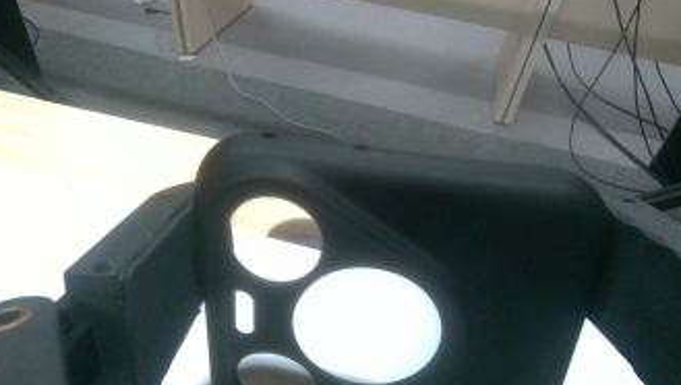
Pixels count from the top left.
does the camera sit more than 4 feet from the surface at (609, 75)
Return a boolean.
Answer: true
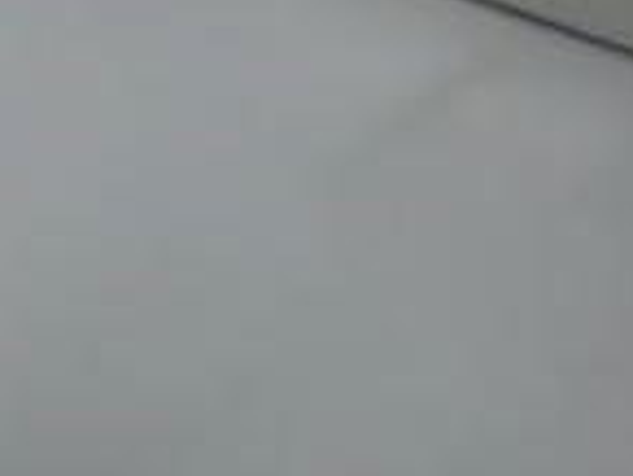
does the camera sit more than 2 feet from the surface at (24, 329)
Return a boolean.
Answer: false
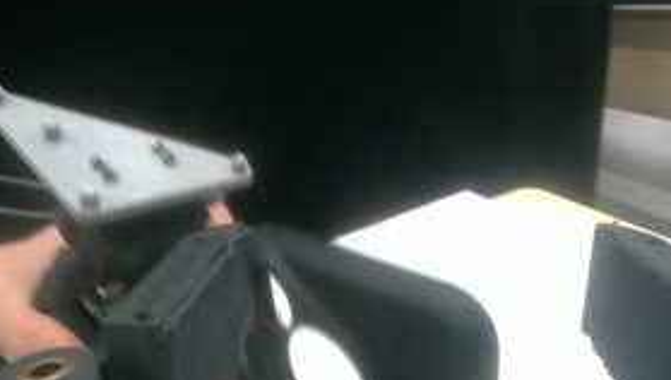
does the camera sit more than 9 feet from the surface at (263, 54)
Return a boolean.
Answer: false
